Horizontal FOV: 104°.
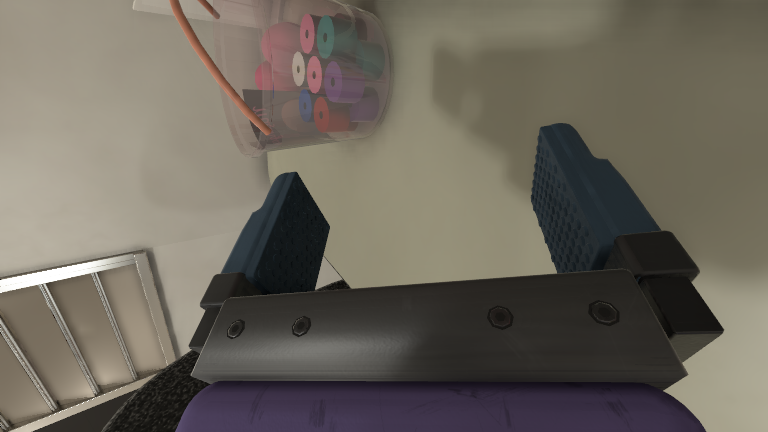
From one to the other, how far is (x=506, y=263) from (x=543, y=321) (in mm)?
182

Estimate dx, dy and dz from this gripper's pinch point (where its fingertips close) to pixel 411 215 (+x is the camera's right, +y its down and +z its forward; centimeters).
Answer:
(1.4, 1.3, 17.3)

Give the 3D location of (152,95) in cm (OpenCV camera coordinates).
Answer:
(-38.9, -20.3, 50.4)

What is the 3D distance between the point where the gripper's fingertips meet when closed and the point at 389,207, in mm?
201

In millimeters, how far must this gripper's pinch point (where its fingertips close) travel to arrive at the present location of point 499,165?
113

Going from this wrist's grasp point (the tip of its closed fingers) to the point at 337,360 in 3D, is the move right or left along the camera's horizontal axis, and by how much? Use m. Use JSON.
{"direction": "left", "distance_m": 0.023}

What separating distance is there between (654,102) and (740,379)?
135 millimetres

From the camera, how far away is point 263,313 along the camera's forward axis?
0.243ft

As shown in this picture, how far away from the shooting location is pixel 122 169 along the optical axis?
52.6 cm

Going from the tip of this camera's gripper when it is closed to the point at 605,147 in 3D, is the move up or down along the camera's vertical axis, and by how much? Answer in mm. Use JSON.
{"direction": "up", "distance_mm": 24}

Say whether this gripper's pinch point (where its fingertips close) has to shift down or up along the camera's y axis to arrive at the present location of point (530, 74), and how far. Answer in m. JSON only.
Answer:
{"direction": "up", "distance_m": 0.076}

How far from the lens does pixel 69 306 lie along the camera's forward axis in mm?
581

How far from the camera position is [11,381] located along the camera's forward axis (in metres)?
0.578

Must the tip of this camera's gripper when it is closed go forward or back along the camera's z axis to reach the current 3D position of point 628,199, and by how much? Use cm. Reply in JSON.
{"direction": "back", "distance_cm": 5.4}

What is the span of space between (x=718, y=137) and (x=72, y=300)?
892 mm

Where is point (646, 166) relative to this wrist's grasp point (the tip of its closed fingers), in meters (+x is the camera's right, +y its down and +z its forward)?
(0.119, -0.012, 0.022)

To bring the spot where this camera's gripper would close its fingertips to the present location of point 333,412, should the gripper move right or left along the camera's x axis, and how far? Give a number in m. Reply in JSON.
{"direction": "left", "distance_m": 0.023}

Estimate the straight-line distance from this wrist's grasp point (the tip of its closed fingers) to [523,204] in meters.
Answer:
0.113

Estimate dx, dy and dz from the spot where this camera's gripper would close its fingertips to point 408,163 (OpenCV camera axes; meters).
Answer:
(0.010, -0.038, 0.163)

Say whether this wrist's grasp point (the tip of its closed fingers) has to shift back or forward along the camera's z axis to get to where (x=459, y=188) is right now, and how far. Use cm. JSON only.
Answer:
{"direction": "forward", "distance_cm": 11.9}
